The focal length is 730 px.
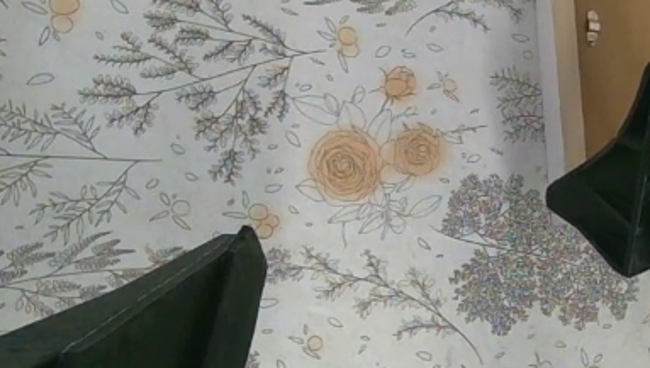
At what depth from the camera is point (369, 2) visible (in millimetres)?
408

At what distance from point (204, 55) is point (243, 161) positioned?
0.058 meters

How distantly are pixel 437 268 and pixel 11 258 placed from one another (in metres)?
0.202

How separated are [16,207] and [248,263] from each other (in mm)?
250

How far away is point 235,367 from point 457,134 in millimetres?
289

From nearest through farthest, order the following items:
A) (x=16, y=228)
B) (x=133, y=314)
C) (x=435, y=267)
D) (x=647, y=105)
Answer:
1. (x=133, y=314)
2. (x=647, y=105)
3. (x=16, y=228)
4. (x=435, y=267)

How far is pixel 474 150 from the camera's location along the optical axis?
40.9cm

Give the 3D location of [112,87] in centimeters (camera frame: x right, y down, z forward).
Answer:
(-10.0, -4.8, 38.0)

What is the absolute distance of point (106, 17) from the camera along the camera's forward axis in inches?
15.08

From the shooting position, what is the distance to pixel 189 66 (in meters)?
0.387

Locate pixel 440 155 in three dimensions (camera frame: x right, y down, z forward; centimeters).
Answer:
(6.5, -1.6, 40.5)

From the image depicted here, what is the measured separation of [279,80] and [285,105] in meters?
0.014

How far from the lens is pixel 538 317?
0.404 metres

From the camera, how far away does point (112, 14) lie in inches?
15.12

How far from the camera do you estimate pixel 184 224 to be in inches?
14.88

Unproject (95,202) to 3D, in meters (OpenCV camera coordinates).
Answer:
(-0.104, 0.008, 0.372)

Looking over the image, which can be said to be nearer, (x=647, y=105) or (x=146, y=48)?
(x=647, y=105)

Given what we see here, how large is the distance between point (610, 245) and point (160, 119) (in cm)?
22.8

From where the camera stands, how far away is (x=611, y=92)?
0.420 meters

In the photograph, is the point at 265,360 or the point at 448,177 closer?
the point at 265,360

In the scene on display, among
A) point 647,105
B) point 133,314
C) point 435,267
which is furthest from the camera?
point 435,267

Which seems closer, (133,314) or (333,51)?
(133,314)

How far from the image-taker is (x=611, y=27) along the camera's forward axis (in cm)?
42.6
